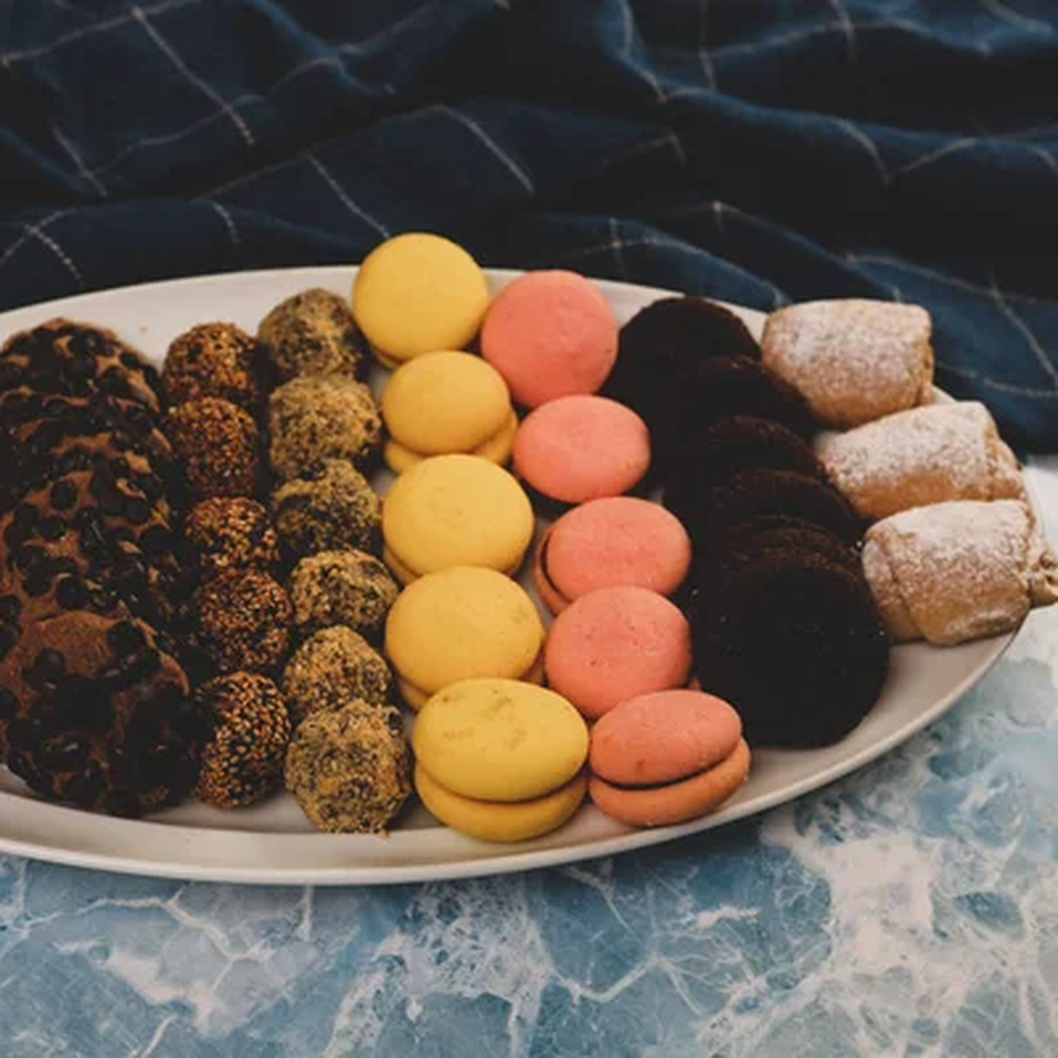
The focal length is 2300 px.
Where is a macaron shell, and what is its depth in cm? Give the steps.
Position in the image: (501, 810)
Opposite edges: (421, 802), (575, 810)
Size in the image = sqrt((575 - 421)^2 + (810 - 802)^2) = 154 px
Actual size: about 3.8 cm
Depth = focal length * actual size / size in the image = 2300 * 3.8 / 154 = 56.8 cm
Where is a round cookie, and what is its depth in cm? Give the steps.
Position in the image: (99, 715)
Opposite edges: (6, 657), (197, 778)
Size in the image = sqrt((197 - 6)^2 + (778 - 657)^2) = 226 px
Actual size: about 5.8 cm
Depth = focal length * actual size / size in the image = 2300 * 5.8 / 226 = 59.0 cm
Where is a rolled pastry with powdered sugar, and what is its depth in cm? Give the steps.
Position in the image: (921, 461)
Opposite edges: (823, 464), (1014, 456)
Size in the image = sqrt((1014 - 823)^2 + (464 - 456)^2) = 191 px
Actual size: about 5.4 cm
Depth = focal length * actual size / size in the image = 2300 * 5.4 / 191 = 65.0 cm
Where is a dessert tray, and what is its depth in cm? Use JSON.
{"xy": [281, 818], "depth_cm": 60.0}
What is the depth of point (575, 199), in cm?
80.5
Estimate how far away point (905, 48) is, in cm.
81.7
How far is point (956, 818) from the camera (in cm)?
61.1
